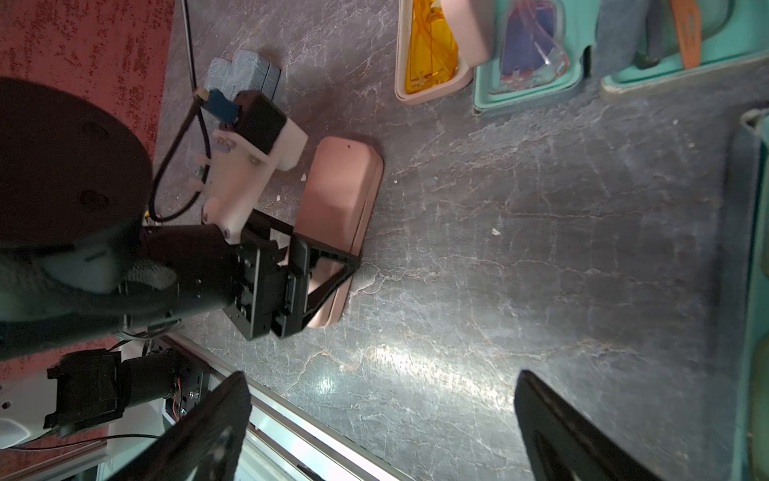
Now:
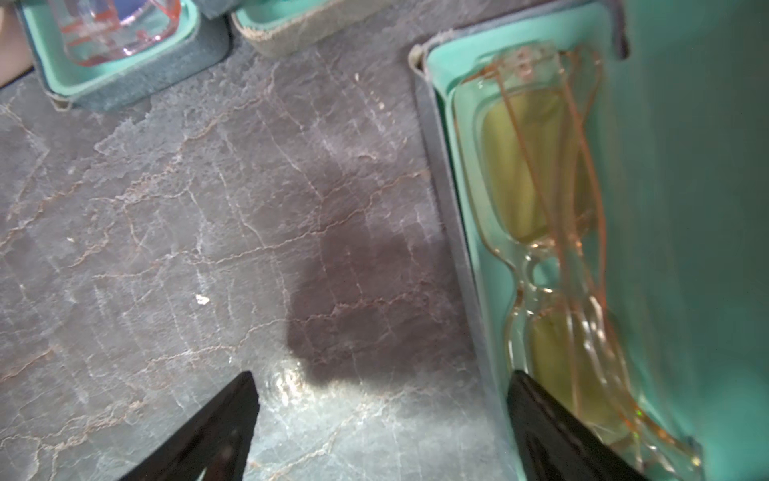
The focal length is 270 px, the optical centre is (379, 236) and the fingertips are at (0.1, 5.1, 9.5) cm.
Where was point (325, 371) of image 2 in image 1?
[563, 307]
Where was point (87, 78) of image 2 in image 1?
[492, 100]
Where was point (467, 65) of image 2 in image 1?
out of view
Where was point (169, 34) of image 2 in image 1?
[549, 82]
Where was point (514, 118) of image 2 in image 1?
out of view
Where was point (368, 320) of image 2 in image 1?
[614, 288]
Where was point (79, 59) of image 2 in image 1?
[496, 91]
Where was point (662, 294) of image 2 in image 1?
out of view
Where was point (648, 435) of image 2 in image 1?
out of view
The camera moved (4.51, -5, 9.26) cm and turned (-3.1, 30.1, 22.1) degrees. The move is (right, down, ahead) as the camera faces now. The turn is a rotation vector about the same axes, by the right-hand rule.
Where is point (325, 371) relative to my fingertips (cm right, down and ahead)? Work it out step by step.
Same point in image 1: (563, 307)
Lens distortion: small
Corrected for the turn = (563, 307) rotated by (3.1, -30.1, -22.1) degrees = (408, 244)
Parallax in y = 244 - 371 = -127 px
Pixels from centre = 244 - 236 = 8 px
Depth = (focal length · move down - pixels from centre · move ahead) / parallax = (270 · (-5) - 8 · 9.26) / (-127) = (-1350 - 74.08) / (-127) = -1424.08 / (-127) = 11.2 cm
Right of the camera ≈ -2.3 cm
Down from the camera ≈ 5.2 cm
From the fingertips = (right, down, depth) - fingertips = (-2.3, 5.2, 11.2) - (0.1, 5.1, 9.5) = (-2.4, 0.1, 1.7) cm
Between the fingers? maybe
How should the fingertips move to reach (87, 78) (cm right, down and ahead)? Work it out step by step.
Same point in image 1: (492, 100)
Lens distortion: small
Corrected for the turn = (492, 100) rotated by (3.1, -30.1, -22.1) degrees = (286, 79)
Parallax in x = 286 - 87 = 199 px
Pixels from centre = 286 - 379 = -93 px
Depth = (focal length · move right - pixels from centre · move ahead) / parallax = (270 · 4.51 - (-93) · 9.26) / 199 = (1217.7 - (-861.18)) / 199 = 2078.88 / 199 = 10.4 cm
Right of the camera ≈ -11.4 cm
Down from the camera ≈ -5.6 cm
From the fingertips = (right, down, depth) - fingertips = (-11.4, -5.6, 10.4) - (0.1, 5.1, 9.5) = (-11.5, -10.7, 0.9) cm
Between the fingers? no
